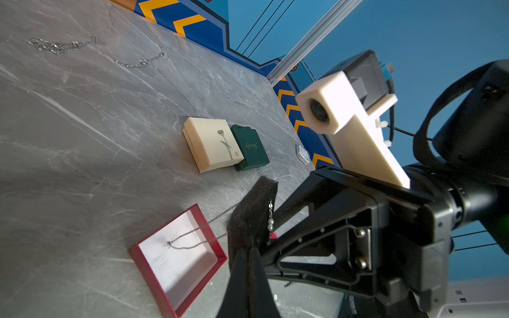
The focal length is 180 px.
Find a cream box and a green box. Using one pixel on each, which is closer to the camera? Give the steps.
Cream box: pixel (217, 143), depth ≈ 31.6 cm
Green box: pixel (251, 148), depth ≈ 38.4 cm
Compare the depths: 31.6 < 38.4
Answer: cream box
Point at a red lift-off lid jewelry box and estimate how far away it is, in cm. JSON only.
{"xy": [148, 272], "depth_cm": 18.1}
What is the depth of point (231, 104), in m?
0.483
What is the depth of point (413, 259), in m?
0.099
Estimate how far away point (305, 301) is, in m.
0.341
